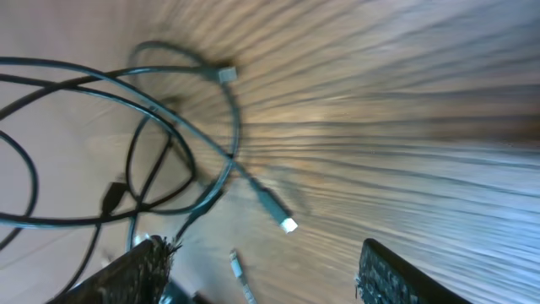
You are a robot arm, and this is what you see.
A string stretched from the point at (421, 110) to the point at (256, 217) would measure sixteen centimetres.
As far as I can tell, the point at (421, 110) is ten centimetres from the camera.
Of the two, the point at (256, 217) and the point at (298, 127), the one nearest the camera is the point at (298, 127).
The point at (294, 55) sits thirteen centimetres from the camera.
The distance of the point at (270, 26) from the point at (298, 127) is about five centimetres.
The straight-line distance between the point at (298, 149) and the point at (294, 55) is five centimetres.
